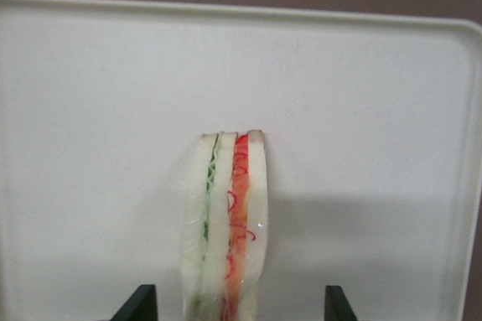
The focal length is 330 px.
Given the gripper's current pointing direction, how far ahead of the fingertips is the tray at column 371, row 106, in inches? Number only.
3.9
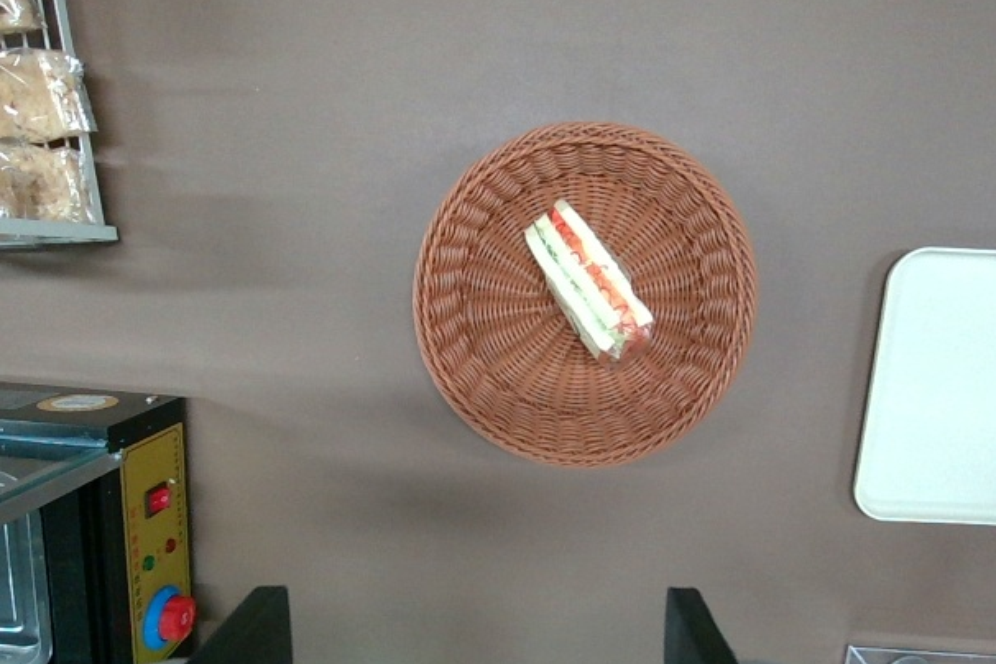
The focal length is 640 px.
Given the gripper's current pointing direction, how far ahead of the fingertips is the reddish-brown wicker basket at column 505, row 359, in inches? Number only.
17.5
